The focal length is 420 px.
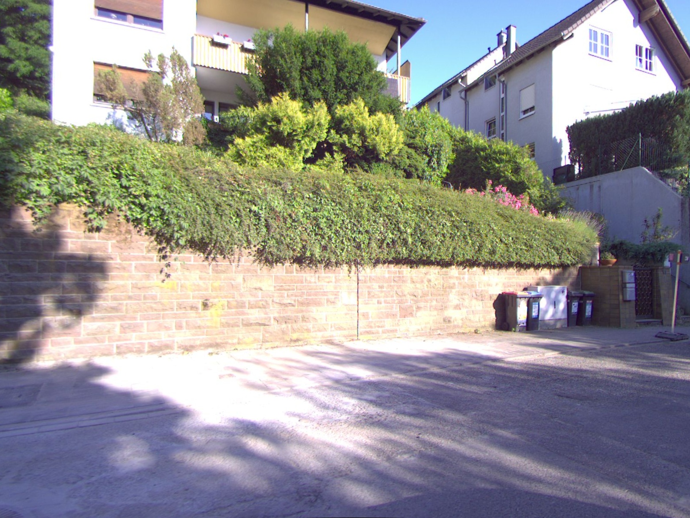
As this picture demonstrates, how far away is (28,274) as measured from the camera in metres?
6.10

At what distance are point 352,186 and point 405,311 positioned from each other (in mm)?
2829

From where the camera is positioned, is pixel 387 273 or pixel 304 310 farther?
pixel 387 273

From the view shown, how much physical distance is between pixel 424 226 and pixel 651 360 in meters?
4.69

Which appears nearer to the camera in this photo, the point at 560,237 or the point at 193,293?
the point at 193,293

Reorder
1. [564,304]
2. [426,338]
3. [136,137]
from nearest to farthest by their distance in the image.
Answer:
[136,137] → [426,338] → [564,304]

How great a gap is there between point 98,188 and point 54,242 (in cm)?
98

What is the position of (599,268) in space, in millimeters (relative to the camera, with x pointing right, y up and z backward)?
(7055, -258, -11542)

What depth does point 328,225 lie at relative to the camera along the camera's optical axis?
8.20 metres

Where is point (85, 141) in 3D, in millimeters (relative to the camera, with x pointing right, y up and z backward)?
(-4038, 1748, -6740)

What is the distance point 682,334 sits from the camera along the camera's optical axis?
9.70m

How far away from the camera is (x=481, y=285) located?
10.4 meters

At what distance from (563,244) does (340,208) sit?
659 cm

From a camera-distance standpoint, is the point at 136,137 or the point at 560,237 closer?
the point at 136,137

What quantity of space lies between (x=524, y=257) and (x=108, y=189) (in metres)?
9.18

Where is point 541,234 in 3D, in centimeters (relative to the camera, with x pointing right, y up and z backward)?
(508, 62, -1084)

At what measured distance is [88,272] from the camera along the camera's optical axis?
6477mm

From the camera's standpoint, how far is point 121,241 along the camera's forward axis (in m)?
6.68

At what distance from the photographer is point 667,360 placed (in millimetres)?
6797

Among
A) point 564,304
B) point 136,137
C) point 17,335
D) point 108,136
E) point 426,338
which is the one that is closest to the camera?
point 17,335

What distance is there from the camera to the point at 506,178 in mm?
16763

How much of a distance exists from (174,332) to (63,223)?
222 cm

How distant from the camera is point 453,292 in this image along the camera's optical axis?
993 cm
